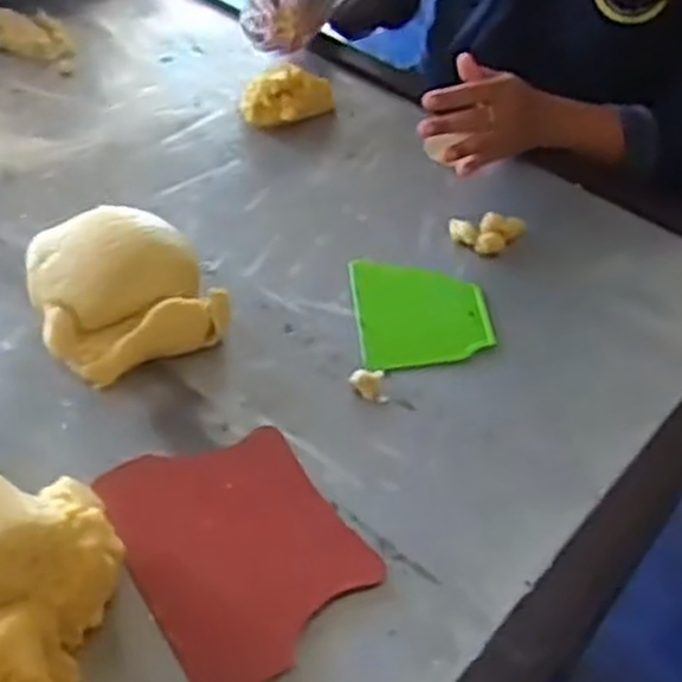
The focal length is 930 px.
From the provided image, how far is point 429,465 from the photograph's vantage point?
0.630 metres

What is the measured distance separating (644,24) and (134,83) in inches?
20.05

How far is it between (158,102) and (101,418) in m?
0.411

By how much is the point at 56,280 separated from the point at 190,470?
0.572ft

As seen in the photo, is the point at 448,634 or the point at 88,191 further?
the point at 88,191

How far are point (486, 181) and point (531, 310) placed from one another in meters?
0.155

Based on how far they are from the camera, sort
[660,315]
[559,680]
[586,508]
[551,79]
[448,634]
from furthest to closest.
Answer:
[559,680], [551,79], [660,315], [586,508], [448,634]

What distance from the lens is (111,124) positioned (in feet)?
2.871

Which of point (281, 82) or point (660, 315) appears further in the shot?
point (281, 82)

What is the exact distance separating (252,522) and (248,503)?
0.047 ft

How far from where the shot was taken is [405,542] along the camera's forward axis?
23.01 inches

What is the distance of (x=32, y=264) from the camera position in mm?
666

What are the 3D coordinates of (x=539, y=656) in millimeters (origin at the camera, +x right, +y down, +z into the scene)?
(264, 423, 1274)

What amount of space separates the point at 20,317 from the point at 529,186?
46.7 centimetres

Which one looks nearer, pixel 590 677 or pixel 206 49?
pixel 206 49

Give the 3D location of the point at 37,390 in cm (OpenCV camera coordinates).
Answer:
(-21.2, 3.4, 63.2)

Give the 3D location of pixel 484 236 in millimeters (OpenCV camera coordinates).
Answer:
(122, -90, 804)

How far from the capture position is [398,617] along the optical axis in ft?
1.808

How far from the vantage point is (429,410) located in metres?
0.668

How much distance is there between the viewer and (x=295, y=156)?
34.58 inches

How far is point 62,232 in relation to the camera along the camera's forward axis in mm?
685

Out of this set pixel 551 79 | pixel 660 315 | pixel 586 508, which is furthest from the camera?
pixel 551 79

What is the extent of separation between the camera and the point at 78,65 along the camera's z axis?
3.118ft
